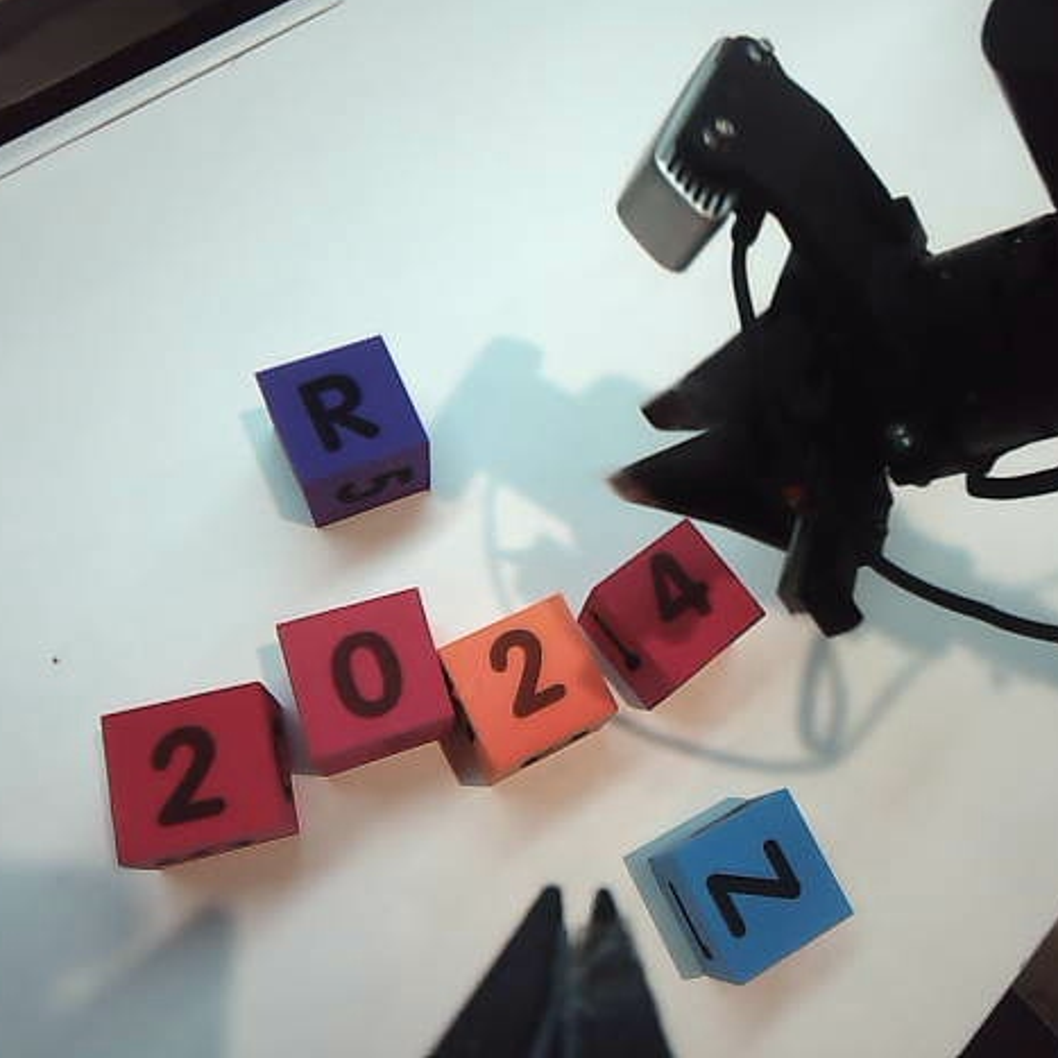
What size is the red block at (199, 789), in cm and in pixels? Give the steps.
Actual size ≈ 5.2 cm
Edges: (182, 699), (212, 852)
Size in pixels = sqrt((212 - 182)^2 + (852 - 699)^2) = 156 px
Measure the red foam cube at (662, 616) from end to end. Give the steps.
Actual size ≈ 6.0 cm
Edges: (607, 660), (725, 566)
Size in pixels = sqrt((725 - 607)^2 + (660 - 566)^2) = 151 px
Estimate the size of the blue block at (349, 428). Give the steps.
Actual size ≈ 6.4 cm
Edges: (323, 354), (376, 504)
Size in pixels = sqrt((376 - 323)^2 + (504 - 354)^2) = 159 px
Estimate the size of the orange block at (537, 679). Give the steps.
Actual size ≈ 5.4 cm
Edges: (458, 719), (592, 652)
Size in pixels = sqrt((592 - 458)^2 + (719 - 652)^2) = 150 px
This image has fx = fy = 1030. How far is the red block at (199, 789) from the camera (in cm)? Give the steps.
Distance = focal length * actual size / size in pixels = 1030 * 5.2 / 156 = 34.3 cm
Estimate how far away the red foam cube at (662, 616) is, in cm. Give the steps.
Distance = focal length * actual size / size in pixels = 1030 * 6.0 / 151 = 40.9 cm
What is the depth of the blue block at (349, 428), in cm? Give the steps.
Distance = focal length * actual size / size in pixels = 1030 * 6.4 / 159 = 41.5 cm
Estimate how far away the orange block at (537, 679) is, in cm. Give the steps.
Distance = focal length * actual size / size in pixels = 1030 * 5.4 / 150 = 37.1 cm
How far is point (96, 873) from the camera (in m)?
0.374
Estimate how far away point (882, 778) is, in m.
0.447
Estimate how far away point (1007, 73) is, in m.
0.207
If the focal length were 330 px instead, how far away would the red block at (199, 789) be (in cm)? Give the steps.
Distance = focal length * actual size / size in pixels = 330 * 5.2 / 156 = 11.0 cm
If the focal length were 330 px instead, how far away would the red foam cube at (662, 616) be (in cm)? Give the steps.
Distance = focal length * actual size / size in pixels = 330 * 6.0 / 151 = 13.1 cm
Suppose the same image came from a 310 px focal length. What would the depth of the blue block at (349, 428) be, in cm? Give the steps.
Distance = focal length * actual size / size in pixels = 310 * 6.4 / 159 = 12.5 cm
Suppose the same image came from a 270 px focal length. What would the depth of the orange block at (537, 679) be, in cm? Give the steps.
Distance = focal length * actual size / size in pixels = 270 * 5.4 / 150 = 9.7 cm
